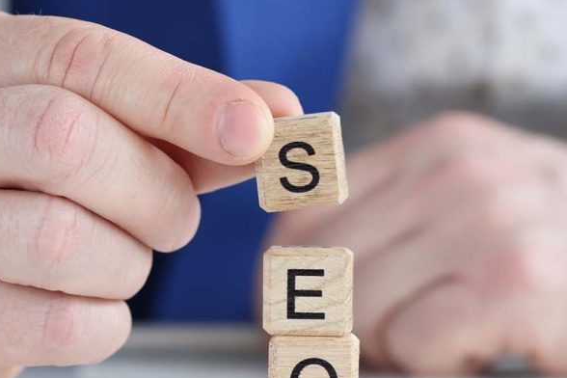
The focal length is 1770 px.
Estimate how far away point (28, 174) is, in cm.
38.1
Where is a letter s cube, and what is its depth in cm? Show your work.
Position in the image: (303, 164)
Edge pixels: (275, 211), (334, 113)
Apparent span = √((334 − 275)² + (211 − 113)²) = 114 px
Actual span ≈ 2.5 cm
Distance = focal length × actual span / apparent span = 1770 × 2.5 / 114 = 38.8 cm
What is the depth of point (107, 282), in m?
0.392
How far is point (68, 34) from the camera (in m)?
0.388
